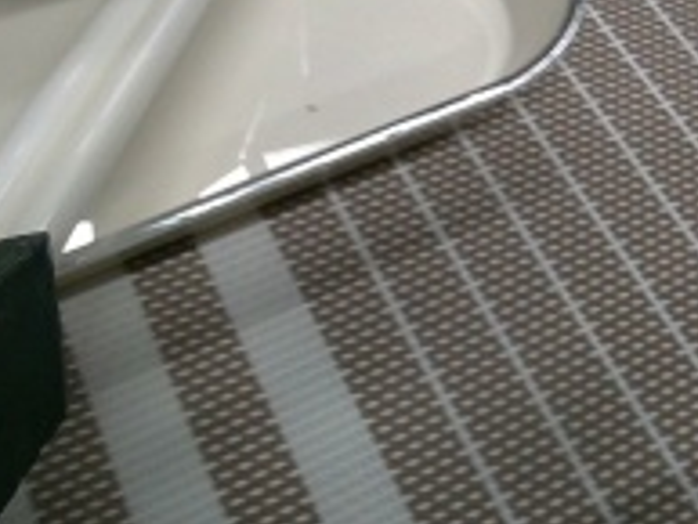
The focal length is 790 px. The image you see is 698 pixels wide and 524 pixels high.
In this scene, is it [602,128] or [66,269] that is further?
[602,128]

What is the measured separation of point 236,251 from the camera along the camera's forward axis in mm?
126

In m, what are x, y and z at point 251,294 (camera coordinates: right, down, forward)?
(-0.015, 0.005, 0.123)

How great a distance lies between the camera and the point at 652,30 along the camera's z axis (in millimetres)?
149

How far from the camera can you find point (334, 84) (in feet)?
0.450

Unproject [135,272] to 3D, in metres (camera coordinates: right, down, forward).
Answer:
(-0.033, 0.002, 0.123)

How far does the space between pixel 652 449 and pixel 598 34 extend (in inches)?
3.10

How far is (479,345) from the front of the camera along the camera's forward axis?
0.121 metres

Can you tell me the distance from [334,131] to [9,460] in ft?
0.247

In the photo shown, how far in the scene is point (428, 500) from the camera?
0.111 meters

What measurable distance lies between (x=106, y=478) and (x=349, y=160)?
0.190 ft

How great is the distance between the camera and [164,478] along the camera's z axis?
0.111 m

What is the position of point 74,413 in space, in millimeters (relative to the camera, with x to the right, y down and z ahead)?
(-39, 21, 114)

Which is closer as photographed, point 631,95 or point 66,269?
point 66,269

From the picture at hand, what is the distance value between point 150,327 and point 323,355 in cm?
2.6

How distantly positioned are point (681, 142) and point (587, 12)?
1.29 inches

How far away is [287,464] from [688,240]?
0.247 feet

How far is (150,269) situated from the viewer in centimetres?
12.4

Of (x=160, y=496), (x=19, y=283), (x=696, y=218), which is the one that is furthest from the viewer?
(x=696, y=218)

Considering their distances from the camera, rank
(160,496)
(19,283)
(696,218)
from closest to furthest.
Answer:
(19,283)
(160,496)
(696,218)

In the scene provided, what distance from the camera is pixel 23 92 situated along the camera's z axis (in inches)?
5.24

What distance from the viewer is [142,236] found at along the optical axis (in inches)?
4.74

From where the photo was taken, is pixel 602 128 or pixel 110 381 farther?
pixel 602 128
